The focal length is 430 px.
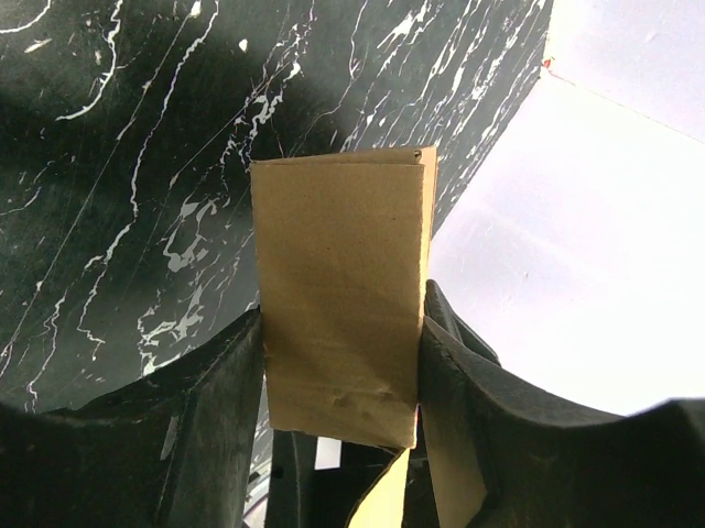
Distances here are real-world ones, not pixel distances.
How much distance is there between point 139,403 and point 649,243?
77.6 cm

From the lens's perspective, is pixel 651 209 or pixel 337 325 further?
pixel 651 209

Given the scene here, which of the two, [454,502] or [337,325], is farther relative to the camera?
[337,325]

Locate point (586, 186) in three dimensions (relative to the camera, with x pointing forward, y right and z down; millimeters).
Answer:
(687, 389, -129)

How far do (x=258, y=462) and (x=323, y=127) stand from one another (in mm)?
515

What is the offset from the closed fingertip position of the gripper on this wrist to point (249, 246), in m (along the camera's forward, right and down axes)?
(0.109, -0.055, -0.031)

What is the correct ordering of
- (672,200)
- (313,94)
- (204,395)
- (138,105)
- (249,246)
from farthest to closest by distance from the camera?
(672,200), (249,246), (313,94), (138,105), (204,395)

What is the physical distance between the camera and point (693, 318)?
2.086ft

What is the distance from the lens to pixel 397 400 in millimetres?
134

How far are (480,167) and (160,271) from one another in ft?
1.942

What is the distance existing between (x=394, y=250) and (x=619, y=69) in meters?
0.668

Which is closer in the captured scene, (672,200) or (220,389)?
(220,389)

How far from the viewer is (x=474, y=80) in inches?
16.64

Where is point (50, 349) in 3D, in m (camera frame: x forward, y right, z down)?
(0.176, -0.122, 0.034)

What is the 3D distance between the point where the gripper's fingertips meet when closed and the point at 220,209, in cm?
10.2

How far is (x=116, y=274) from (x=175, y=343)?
0.081m

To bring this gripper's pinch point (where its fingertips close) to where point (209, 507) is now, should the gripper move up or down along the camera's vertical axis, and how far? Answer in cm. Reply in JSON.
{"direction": "down", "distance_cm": 3.0}

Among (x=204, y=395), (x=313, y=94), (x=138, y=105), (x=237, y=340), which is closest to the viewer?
(x=204, y=395)

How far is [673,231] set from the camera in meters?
0.650

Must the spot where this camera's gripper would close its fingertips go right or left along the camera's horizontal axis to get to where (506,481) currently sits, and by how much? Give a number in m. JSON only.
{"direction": "right", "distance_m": 0.026}

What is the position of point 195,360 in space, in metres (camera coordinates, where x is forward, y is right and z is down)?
(0.096, -0.033, 0.021)

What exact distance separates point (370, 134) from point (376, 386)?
0.708 ft

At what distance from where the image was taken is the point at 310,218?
0.123m

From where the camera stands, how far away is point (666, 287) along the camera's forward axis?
648 millimetres

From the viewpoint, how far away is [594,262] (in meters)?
0.677

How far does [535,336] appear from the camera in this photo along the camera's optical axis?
0.695 m

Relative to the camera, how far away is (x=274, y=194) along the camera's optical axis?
0.404ft
